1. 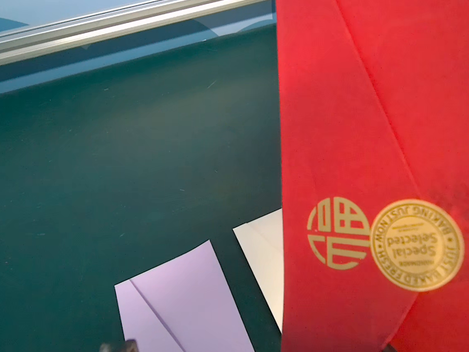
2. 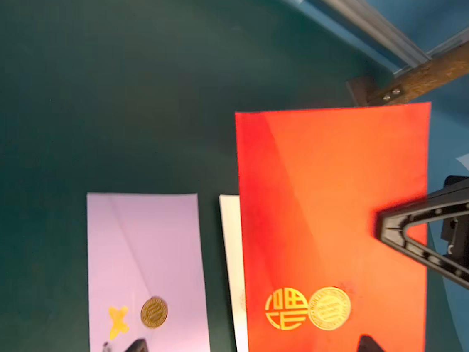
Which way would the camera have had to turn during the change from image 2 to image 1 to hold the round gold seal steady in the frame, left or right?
right

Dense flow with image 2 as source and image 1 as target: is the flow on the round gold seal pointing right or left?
right

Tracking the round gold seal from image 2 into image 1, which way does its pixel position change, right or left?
right

